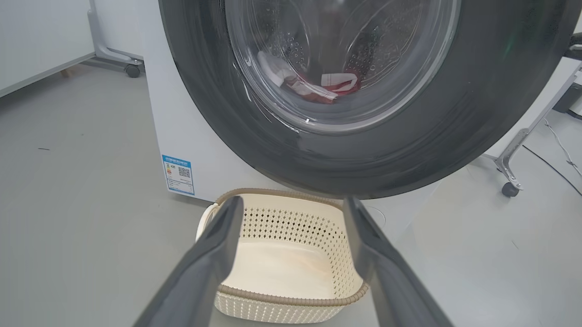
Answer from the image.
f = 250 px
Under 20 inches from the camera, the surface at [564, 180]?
no

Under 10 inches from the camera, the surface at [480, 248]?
no

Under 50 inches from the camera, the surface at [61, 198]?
yes

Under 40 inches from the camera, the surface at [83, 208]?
yes

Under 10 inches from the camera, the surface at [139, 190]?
no

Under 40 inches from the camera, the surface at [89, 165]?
yes

